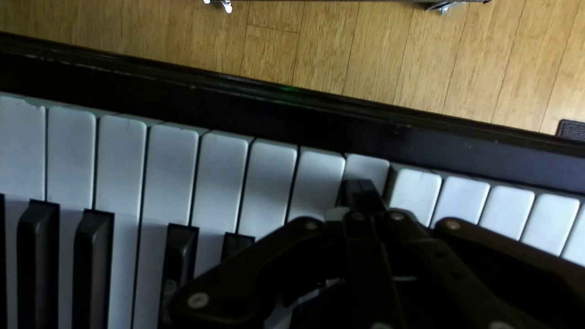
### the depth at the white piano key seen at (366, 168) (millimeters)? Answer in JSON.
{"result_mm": 163}

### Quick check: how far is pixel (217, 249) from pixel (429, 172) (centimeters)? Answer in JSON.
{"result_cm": 11}

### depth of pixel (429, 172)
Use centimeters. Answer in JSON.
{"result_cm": 17}

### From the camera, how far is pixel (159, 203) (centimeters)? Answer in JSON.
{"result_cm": 17}

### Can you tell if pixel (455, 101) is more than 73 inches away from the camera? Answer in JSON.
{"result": false}

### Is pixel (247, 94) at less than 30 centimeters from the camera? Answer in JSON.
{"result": true}

